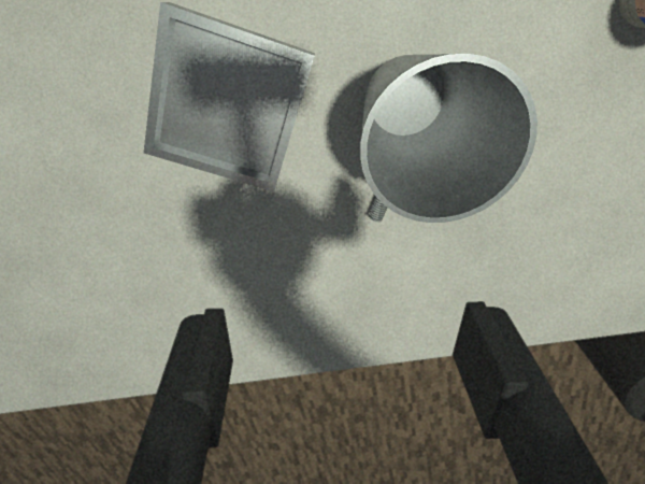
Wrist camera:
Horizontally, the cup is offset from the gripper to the right.
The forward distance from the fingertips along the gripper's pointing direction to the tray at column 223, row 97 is 20.2 cm.
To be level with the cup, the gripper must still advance 16.8 cm.
